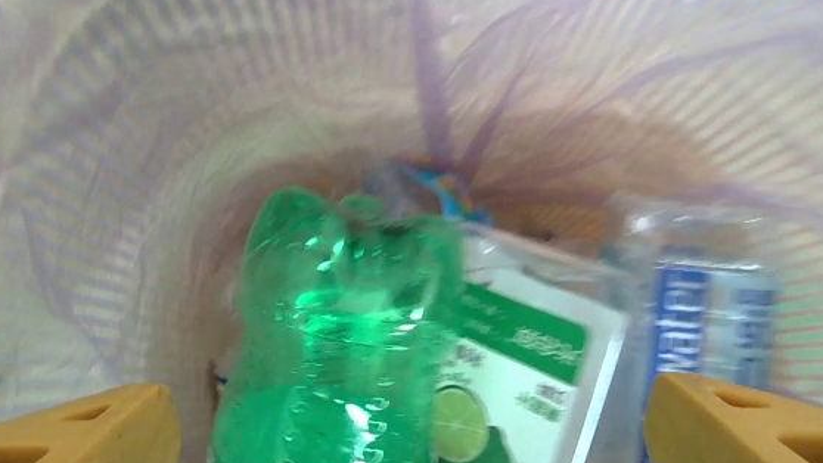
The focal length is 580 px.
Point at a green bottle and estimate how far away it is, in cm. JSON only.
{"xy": [350, 291], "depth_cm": 14.9}
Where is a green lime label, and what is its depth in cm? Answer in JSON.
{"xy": [546, 342], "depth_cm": 17.6}
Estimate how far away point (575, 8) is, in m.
0.185
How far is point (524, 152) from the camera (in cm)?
29.8
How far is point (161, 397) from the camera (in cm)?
9.0
